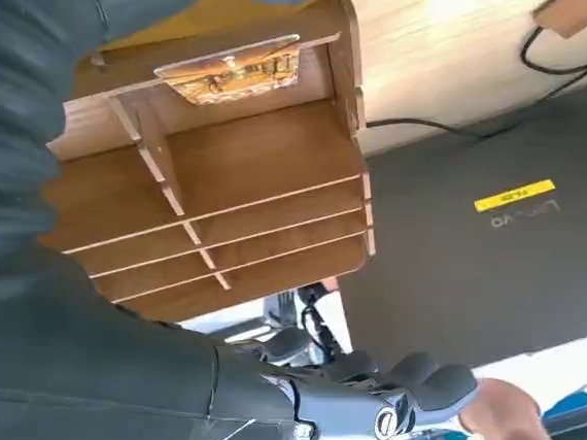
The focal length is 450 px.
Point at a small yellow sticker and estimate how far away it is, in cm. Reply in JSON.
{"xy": [545, 185], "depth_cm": 43.0}
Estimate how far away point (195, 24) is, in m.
0.19
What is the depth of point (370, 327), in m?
0.39
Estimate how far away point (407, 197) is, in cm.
45.6
